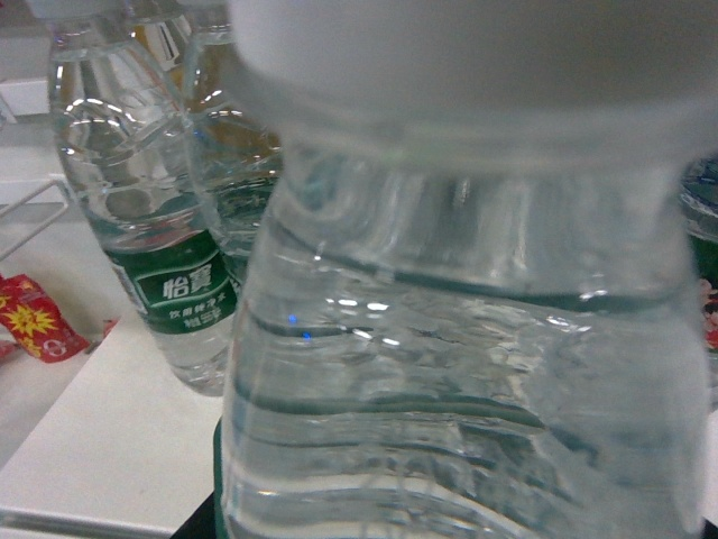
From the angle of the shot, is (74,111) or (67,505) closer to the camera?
(74,111)

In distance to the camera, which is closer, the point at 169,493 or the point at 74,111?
the point at 74,111

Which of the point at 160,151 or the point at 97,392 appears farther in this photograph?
the point at 97,392

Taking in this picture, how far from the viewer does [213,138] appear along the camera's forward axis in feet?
0.590

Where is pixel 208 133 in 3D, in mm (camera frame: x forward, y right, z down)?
(179, -64, -59)

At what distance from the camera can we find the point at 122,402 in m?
0.291

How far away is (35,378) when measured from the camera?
64.3cm

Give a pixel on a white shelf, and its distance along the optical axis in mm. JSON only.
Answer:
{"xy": [113, 439], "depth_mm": 270}

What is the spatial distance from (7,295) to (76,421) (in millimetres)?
433

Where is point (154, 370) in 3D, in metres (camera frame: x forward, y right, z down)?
(0.310, -0.148, 0.063)

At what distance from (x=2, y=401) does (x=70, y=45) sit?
0.650 m

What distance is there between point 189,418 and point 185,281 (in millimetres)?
102

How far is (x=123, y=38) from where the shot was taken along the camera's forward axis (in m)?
0.173

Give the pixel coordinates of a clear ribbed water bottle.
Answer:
(471, 372)

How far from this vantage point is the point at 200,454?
256mm

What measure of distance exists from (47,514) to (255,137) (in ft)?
0.753

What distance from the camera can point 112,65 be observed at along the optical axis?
0.569 ft

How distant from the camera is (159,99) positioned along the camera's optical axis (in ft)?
0.601

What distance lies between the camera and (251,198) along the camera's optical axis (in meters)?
0.189
